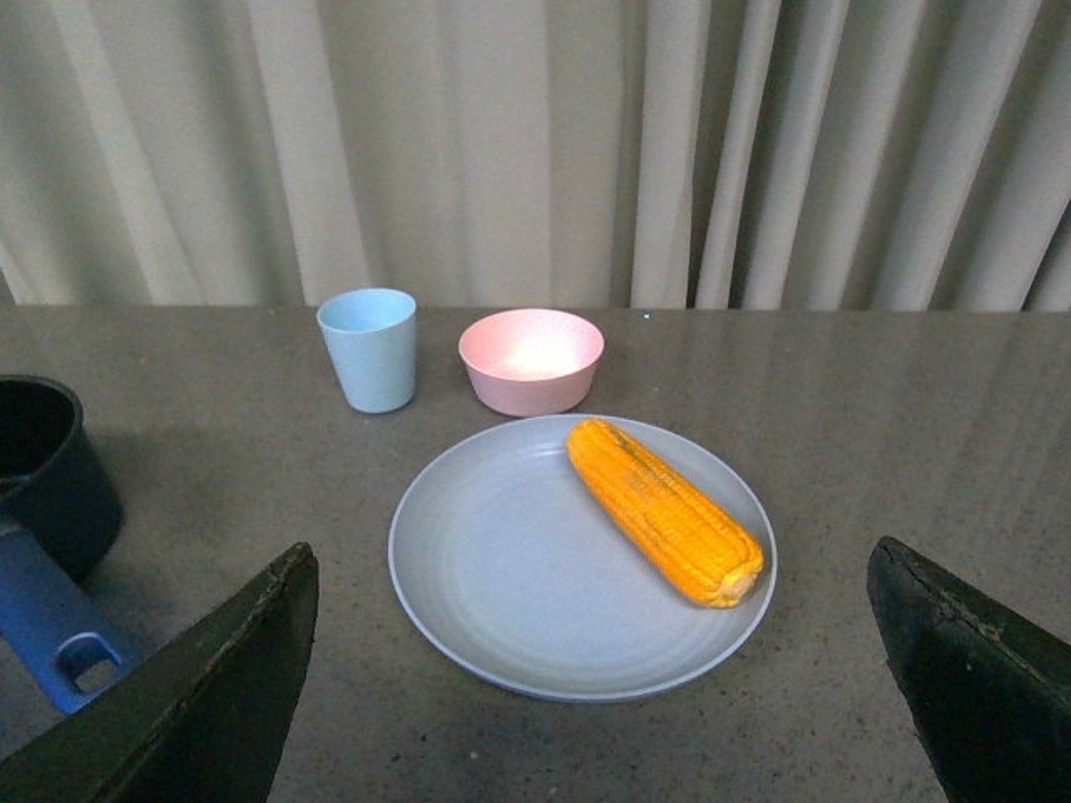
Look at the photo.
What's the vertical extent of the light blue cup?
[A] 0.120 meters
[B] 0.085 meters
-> [B]
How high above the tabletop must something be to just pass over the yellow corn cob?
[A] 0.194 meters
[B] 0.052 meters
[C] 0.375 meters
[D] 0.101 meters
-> [B]
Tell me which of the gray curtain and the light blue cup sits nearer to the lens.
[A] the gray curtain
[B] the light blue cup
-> [B]
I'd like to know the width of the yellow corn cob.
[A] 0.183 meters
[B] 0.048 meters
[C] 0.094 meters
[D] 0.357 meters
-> [B]
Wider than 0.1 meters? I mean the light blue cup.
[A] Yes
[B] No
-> [B]
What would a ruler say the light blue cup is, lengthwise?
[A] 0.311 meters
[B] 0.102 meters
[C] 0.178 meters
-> [B]
